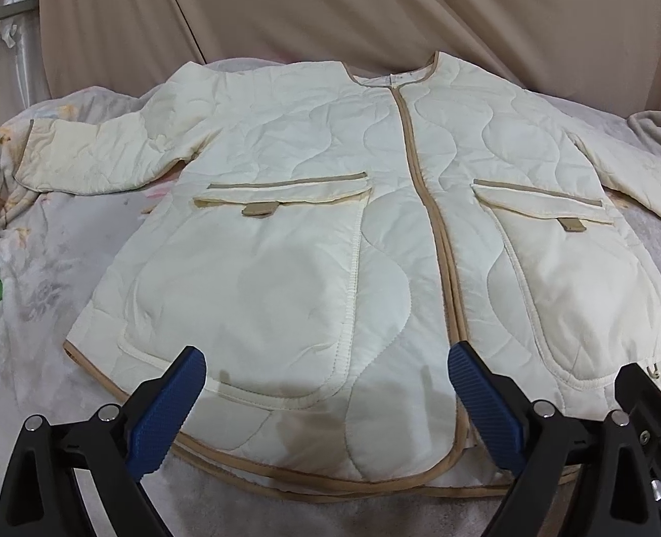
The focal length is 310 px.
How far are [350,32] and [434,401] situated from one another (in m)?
0.52

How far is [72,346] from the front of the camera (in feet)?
0.50

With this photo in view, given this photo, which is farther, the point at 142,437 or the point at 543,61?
the point at 543,61

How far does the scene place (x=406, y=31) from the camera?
1.252ft

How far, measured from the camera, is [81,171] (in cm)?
37.7

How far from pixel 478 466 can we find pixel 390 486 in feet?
0.13

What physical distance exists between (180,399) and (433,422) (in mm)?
104

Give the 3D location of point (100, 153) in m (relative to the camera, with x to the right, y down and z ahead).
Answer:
(-0.393, -0.192, 0.397)

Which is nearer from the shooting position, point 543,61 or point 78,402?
point 78,402

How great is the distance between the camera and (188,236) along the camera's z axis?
0.21 metres

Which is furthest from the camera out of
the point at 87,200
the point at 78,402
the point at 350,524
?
the point at 87,200

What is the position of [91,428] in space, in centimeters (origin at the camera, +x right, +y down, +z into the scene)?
(-6.1, 4.2, 5.5)

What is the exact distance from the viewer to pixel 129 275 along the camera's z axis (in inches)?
7.67

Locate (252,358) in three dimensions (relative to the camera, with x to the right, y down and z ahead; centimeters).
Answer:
(-3.9, 4.5, 14.8)

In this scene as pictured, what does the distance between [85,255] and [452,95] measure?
1.397 feet

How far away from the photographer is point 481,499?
105mm

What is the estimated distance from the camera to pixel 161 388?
7.9cm

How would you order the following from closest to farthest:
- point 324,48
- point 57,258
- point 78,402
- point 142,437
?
1. point 142,437
2. point 78,402
3. point 57,258
4. point 324,48

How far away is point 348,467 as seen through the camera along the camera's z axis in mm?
115

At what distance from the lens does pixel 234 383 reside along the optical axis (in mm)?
143

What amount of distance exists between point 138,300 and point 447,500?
21.5cm

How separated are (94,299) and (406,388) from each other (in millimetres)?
217
